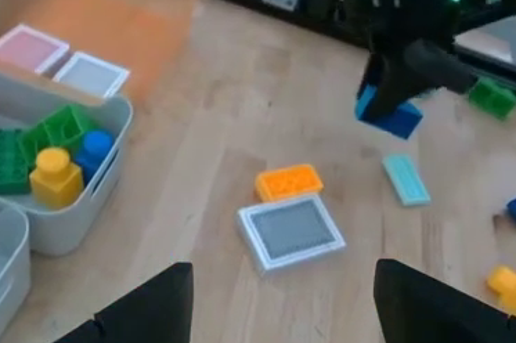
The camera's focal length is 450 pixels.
Suppose the arm on whichever side of the frame is closer handles the yellow brick @ x=57, y=176. Is that the right-side arm?
no
Is the gripper's right side, from the camera's view, the side facing the small green brick @ x=7, y=170?
no
As the camera sees it, are both 'the gripper isn't left of the small green brick @ x=7, y=170' and 'the small green brick @ x=7, y=170 isn't right of the gripper' true?
yes
Would the claim 'the small orange brick @ x=287, y=183 sits to the left of the yellow brick @ x=57, y=176 from the camera's view' be accurate?
no
